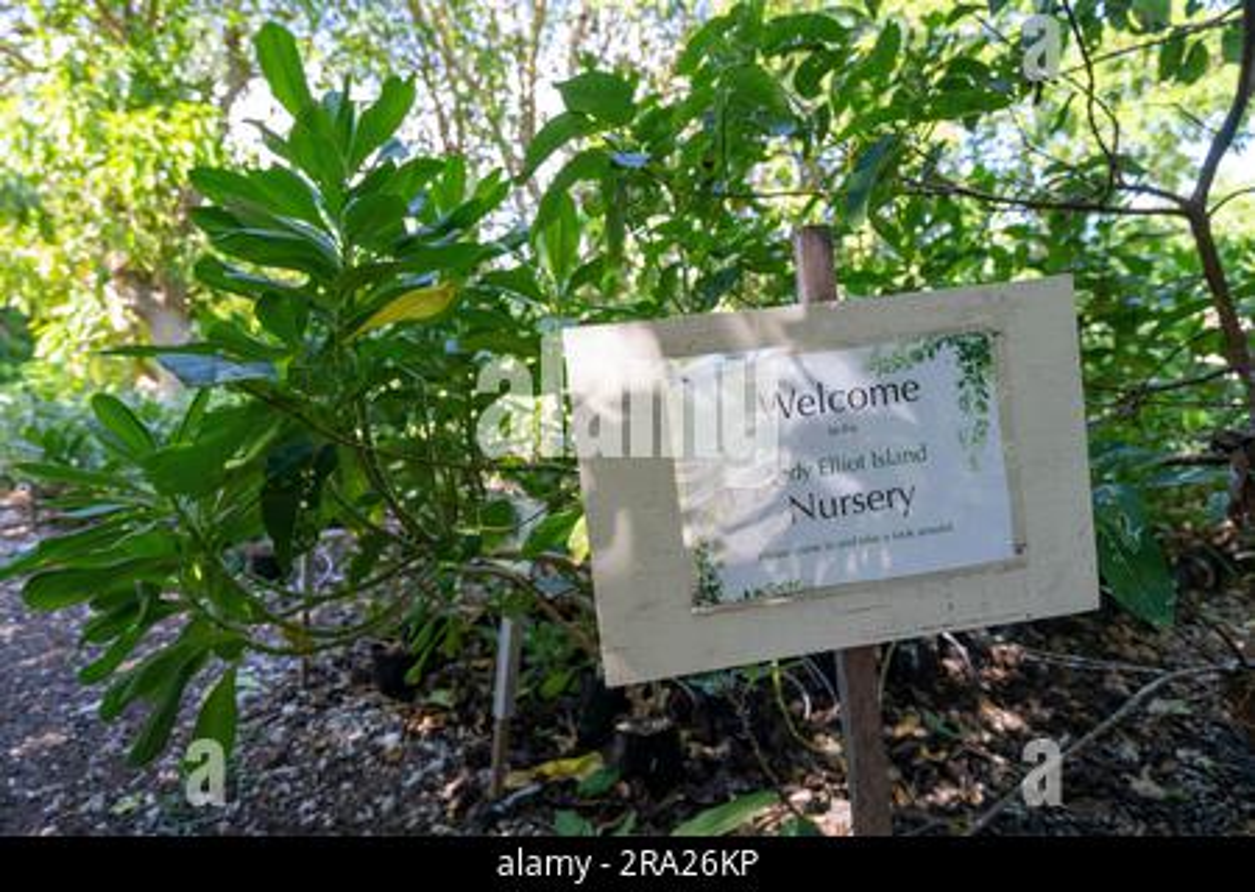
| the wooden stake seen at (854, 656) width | 0.03 meters |
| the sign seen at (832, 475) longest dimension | 0.45 meters |
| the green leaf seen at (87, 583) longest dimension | 0.13 meters |
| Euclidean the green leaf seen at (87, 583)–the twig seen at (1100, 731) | 0.98 meters |
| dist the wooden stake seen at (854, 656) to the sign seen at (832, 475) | 0.20 meters |
